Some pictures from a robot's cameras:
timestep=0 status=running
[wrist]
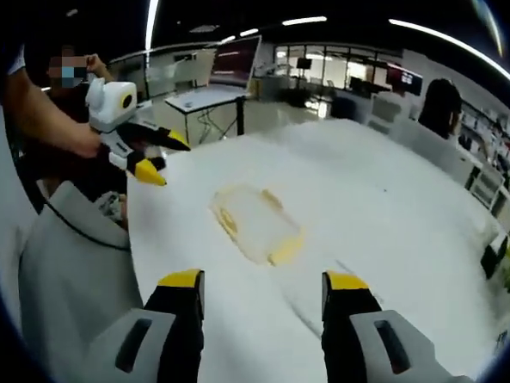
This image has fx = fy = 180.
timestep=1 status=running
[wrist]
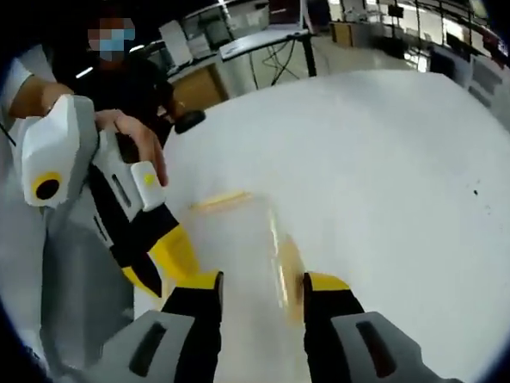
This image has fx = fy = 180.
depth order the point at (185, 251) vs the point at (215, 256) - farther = the point at (215, 256)
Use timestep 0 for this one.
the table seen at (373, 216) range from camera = 335 mm
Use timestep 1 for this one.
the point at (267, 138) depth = 324 mm
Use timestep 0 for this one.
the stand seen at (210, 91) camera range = 716 mm
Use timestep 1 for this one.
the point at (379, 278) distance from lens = 141 mm
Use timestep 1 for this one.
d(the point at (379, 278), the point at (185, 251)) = 186 mm
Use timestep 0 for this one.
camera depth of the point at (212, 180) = 434 mm
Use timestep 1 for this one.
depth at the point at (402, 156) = 212 mm
